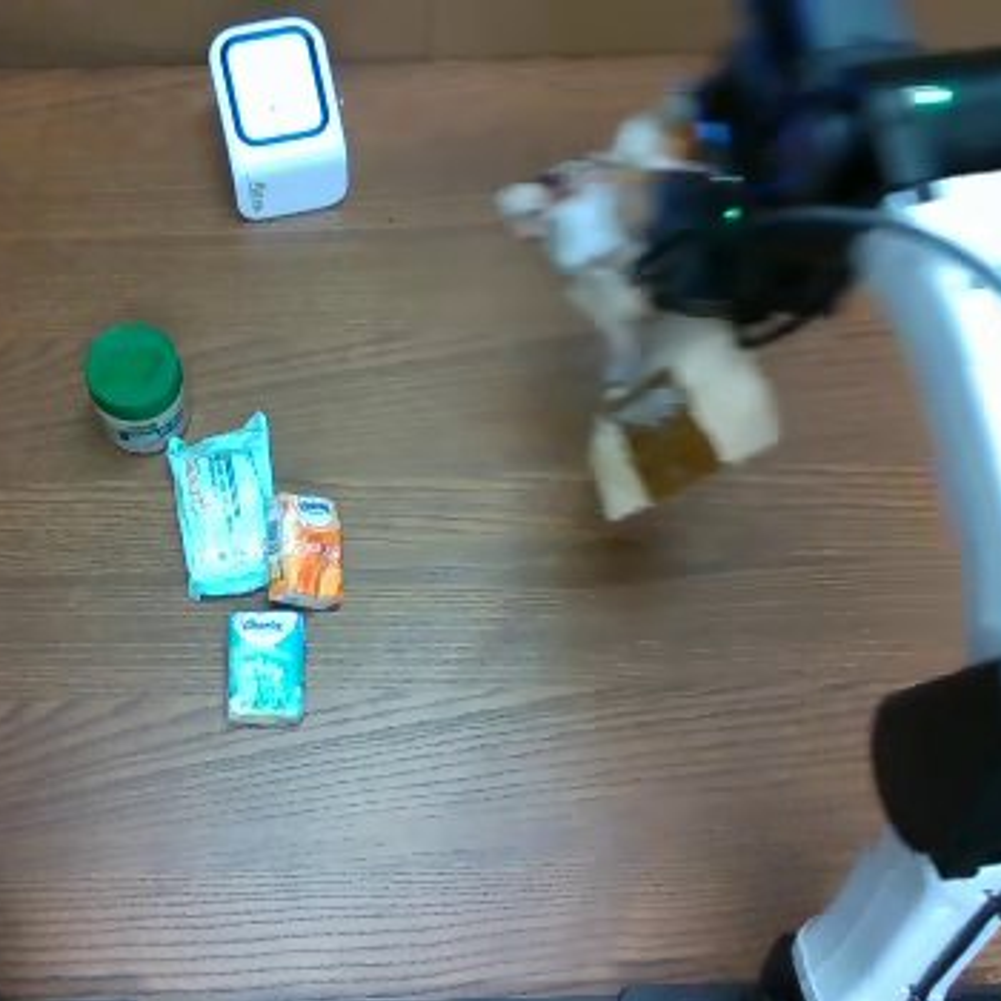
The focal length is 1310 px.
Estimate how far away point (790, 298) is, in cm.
67.3
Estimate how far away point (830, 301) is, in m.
0.678
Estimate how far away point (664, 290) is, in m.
0.659
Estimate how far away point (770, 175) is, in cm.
60.8
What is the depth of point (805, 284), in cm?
67.6
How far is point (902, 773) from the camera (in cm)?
51.0
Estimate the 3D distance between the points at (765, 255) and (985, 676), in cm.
25.8
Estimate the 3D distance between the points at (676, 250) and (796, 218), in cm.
8.1
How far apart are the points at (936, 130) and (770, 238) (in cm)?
12.8
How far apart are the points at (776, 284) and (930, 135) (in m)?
0.163
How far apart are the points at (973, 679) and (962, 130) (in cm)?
20.5
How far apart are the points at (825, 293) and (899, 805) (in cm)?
28.3
